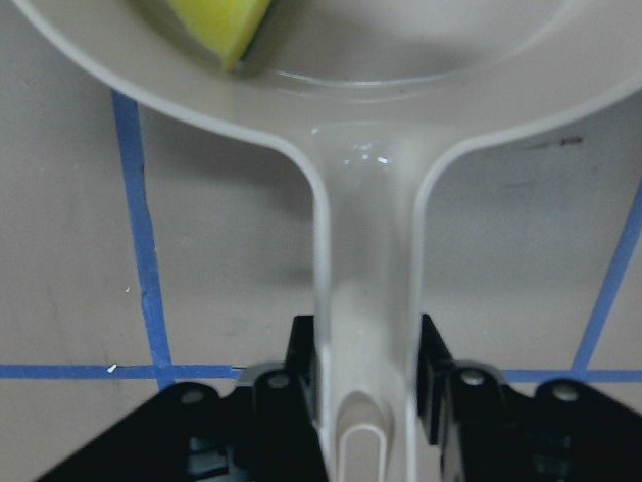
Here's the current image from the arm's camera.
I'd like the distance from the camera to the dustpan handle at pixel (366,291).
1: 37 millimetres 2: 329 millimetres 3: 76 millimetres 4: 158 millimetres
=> 4
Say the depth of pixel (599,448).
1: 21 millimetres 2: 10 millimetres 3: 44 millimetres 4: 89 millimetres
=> 4
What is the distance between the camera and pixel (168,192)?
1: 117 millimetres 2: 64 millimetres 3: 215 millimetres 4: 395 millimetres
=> 3
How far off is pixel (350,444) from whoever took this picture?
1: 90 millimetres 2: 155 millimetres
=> 2
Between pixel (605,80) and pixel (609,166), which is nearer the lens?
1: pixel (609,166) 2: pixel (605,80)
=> 2
